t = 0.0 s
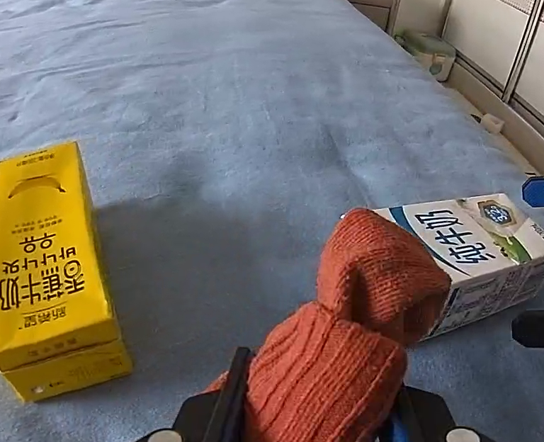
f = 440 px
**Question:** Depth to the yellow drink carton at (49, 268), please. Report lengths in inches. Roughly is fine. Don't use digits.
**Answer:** six inches

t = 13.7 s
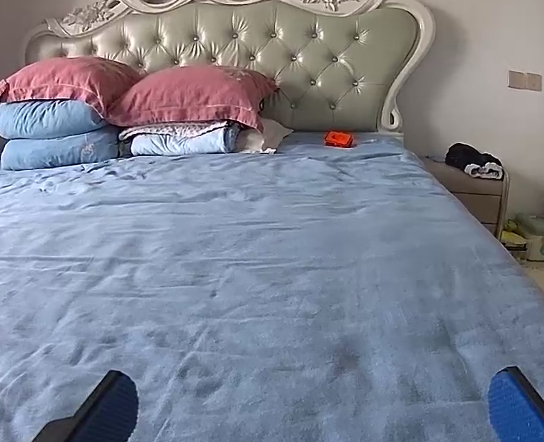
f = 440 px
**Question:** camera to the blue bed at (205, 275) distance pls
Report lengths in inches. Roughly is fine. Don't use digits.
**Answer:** twenty-three inches

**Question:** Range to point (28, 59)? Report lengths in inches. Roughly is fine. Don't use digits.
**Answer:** eighty inches

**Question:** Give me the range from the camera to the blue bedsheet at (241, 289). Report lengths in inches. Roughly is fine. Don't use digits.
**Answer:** twenty-one inches

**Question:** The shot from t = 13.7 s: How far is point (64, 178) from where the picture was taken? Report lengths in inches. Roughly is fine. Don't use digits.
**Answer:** fifty-four inches

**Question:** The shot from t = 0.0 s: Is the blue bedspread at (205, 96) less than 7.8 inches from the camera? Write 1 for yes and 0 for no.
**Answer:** 0

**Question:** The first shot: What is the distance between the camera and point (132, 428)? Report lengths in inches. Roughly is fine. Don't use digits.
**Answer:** six inches

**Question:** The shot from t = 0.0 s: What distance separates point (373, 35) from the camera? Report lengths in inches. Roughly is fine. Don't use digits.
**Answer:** twenty-two inches

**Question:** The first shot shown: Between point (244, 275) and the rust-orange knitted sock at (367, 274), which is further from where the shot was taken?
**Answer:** point (244, 275)

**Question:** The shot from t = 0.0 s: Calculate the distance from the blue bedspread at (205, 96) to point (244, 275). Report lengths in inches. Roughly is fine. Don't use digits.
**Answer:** eight inches

